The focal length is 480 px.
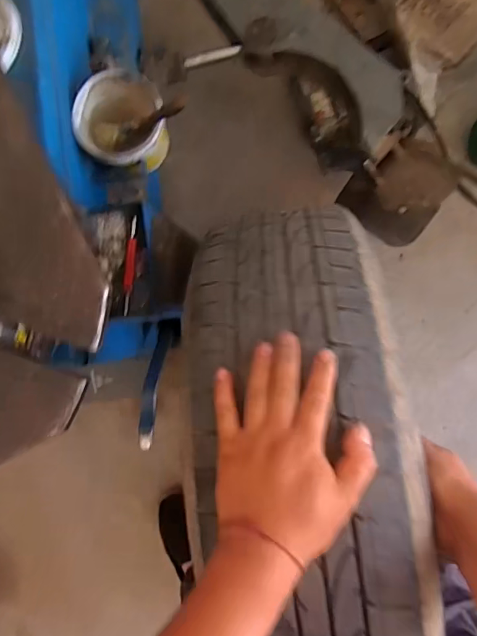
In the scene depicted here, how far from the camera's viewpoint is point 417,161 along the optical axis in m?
0.736

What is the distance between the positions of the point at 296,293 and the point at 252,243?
96mm

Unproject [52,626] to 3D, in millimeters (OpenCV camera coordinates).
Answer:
(-475, 784, 1229)

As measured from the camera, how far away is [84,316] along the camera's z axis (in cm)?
39.1

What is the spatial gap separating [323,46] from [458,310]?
593mm

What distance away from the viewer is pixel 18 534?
1188mm

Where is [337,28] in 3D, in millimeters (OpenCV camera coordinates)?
(158, -461, 753)

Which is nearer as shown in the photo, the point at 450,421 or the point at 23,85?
the point at 23,85

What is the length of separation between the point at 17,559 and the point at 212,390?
107.2cm

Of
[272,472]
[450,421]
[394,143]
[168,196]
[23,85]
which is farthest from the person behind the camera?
[168,196]

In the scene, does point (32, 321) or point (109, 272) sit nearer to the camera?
point (32, 321)

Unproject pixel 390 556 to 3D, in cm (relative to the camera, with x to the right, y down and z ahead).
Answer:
(12.1, 18.9, 39.0)

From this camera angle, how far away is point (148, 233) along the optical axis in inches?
24.39

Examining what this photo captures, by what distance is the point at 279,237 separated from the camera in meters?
0.526

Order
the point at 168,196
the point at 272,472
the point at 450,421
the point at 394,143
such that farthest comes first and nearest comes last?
the point at 168,196
the point at 450,421
the point at 394,143
the point at 272,472

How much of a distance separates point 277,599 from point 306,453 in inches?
3.90

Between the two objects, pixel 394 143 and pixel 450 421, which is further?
pixel 450 421

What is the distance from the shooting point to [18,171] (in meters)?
0.390

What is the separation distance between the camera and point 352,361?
0.421 metres

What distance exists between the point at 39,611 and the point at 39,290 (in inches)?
46.14

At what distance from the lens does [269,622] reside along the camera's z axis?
0.331 metres

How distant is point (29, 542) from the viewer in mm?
1202

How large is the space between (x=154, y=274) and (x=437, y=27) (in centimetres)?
76.7
